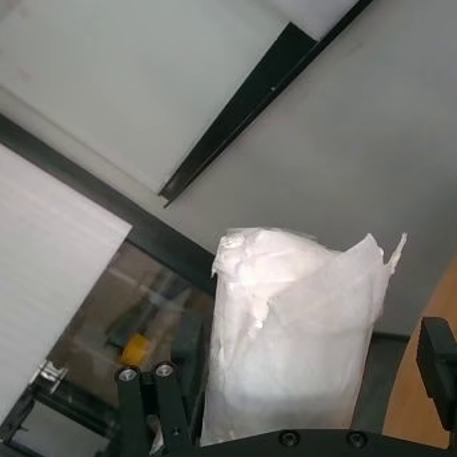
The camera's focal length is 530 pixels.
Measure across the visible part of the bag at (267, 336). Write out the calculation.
Physical size ≈ 4.3 cm
Edges: (210, 332), (368, 343)
Size in the image = √((368 - 210)² + (343 - 332)²) = 158 px
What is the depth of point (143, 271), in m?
3.819
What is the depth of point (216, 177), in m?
1.445
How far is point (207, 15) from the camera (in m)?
0.819
